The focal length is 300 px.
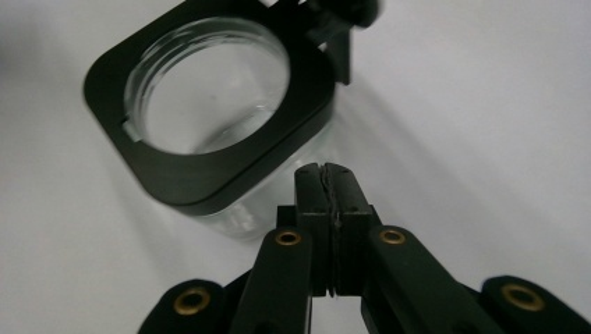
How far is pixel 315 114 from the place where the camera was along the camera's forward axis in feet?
0.321

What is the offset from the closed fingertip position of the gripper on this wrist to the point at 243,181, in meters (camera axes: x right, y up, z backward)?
(-0.025, 0.004, 0.019)

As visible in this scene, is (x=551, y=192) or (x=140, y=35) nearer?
(x=140, y=35)

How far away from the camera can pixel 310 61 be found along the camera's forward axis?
105 mm

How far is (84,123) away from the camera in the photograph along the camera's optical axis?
0.655 feet

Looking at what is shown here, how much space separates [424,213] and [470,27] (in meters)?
0.134

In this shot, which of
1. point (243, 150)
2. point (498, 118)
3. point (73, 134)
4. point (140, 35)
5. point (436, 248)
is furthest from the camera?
point (73, 134)

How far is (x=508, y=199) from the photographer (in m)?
0.157

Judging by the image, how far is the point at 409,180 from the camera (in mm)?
166

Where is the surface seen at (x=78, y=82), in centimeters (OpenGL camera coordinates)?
(-15.3, 6.0, -21.3)

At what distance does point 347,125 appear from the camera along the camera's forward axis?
0.181 metres

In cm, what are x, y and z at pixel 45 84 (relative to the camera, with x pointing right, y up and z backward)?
(-17.8, 6.0, -21.5)

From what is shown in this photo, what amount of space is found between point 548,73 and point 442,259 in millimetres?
135

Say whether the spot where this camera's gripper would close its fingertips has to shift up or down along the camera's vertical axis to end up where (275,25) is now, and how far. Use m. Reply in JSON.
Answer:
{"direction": "up", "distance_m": 0.061}

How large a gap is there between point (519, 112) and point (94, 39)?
0.294 meters

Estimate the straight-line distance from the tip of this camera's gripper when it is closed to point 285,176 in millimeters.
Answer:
64

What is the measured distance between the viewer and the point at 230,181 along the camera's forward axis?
0.090 meters

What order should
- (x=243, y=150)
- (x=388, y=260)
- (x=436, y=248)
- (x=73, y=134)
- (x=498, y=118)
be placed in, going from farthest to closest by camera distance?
(x=73, y=134) > (x=498, y=118) > (x=436, y=248) > (x=243, y=150) > (x=388, y=260)

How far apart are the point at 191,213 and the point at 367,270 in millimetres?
54

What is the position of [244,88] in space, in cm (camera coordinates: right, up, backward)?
(-3.3, 5.2, -19.9)

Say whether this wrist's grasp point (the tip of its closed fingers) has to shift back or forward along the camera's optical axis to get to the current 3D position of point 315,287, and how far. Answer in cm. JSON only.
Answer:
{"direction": "back", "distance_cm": 3.4}

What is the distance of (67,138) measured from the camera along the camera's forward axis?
0.196 metres

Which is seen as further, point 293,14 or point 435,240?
point 435,240

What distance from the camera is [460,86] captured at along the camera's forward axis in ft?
0.603

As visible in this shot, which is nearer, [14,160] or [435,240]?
[435,240]

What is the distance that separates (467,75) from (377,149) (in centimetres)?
7.7

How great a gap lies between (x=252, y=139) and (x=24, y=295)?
0.168m
